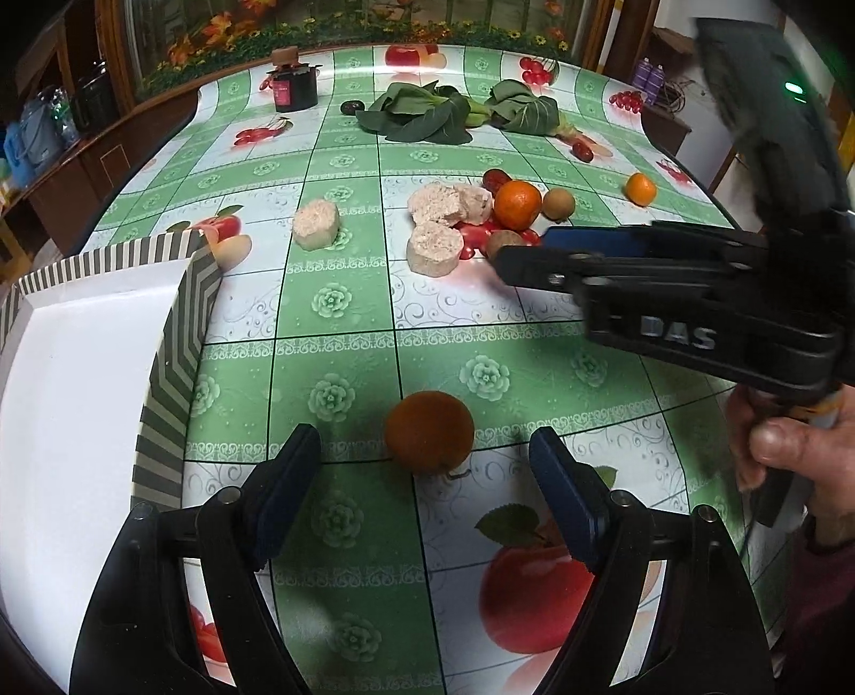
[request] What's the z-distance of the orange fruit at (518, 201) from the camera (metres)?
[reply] 0.180 metres.
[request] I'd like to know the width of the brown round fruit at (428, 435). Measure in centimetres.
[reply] 3.1 centimetres.
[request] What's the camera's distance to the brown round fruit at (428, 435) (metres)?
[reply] 0.105 metres.
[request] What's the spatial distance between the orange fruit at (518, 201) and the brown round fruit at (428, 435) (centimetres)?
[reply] 15.0 centimetres.
